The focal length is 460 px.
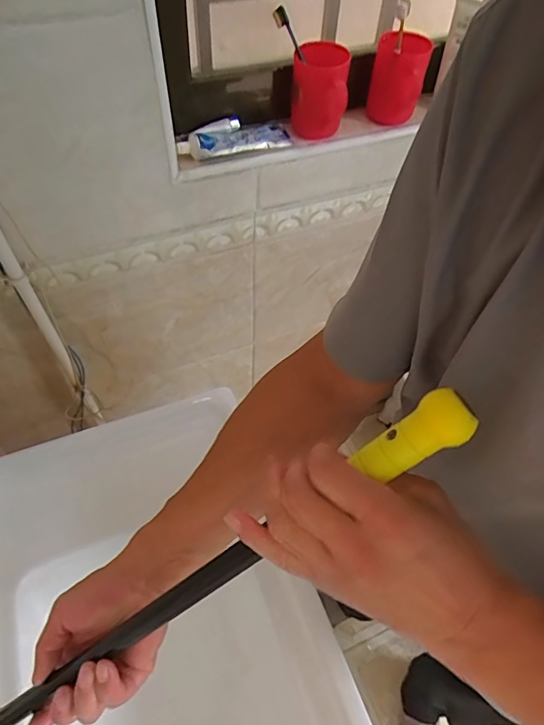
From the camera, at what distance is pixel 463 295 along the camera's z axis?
0.270 m

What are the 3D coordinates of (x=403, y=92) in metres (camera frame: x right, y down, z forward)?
(0.204, -0.419, 0.718)

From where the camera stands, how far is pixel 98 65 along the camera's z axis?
53.1 centimetres

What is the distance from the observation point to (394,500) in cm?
25.4

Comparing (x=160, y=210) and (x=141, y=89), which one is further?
(x=160, y=210)

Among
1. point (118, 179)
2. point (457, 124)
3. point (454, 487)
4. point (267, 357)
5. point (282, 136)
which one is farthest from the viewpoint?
point (267, 357)

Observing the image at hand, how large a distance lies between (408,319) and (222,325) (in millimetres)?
708

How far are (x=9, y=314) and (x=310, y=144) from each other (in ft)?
1.822

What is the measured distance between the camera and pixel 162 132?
633 mm

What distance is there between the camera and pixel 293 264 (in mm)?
931

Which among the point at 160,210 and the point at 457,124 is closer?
the point at 457,124

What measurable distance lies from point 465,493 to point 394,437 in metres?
0.094

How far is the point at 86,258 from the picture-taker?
72.3cm

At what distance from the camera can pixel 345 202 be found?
0.860m

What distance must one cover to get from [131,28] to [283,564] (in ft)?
1.875

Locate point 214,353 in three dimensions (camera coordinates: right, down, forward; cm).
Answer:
(-13.1, -2.0, 105.0)

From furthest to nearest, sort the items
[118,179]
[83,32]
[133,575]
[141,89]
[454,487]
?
[118,179] > [141,89] > [83,32] > [133,575] > [454,487]

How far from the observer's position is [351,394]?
40.0cm

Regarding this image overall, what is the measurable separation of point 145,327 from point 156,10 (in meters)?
0.512

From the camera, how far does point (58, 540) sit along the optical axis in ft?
1.931

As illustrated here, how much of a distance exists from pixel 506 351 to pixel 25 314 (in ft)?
2.434

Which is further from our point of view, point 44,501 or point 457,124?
point 44,501

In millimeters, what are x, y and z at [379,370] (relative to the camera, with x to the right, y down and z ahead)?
(84, 6, 361)
